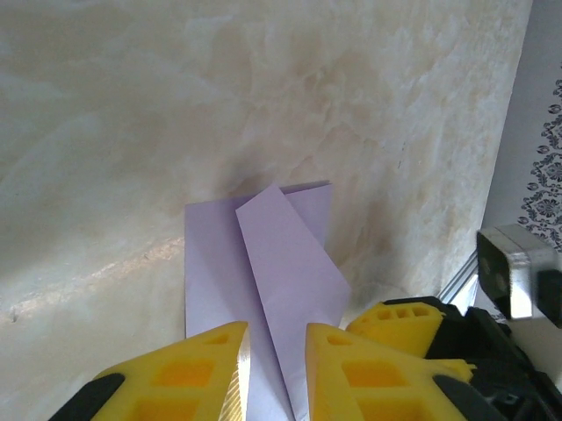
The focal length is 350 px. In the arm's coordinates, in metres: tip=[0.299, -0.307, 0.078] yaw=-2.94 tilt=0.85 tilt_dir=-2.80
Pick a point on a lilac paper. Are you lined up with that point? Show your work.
Lilac paper: pixel (221, 291)
Where the gripper would land if lowered straight down: (156, 264)
Gap right in the image ≈ 0.030 m
Gap up in the image ≈ -0.027 m
Image right, in the arm's axes = (cos(yaw), sin(yaw)) = (cos(-2.94), sin(-2.94)) = (-0.980, -0.200)
Image up, in the arm's axes = (-sin(yaw), cos(yaw)) = (0.200, -0.980)
Move = gap right × image right + gap up × image up = 0.030 × (-0.980, -0.200) + (-0.027) × (0.200, -0.980) = (-0.035, 0.020) m
New position = tip + move = (0.299, -0.307) + (-0.035, 0.020) = (0.264, -0.287) m
Length of the move = √((-0.035)² + 0.020²) = 0.040 m
Lined up (within 0.02 m)? 0.040 ≥ 0.02, so no
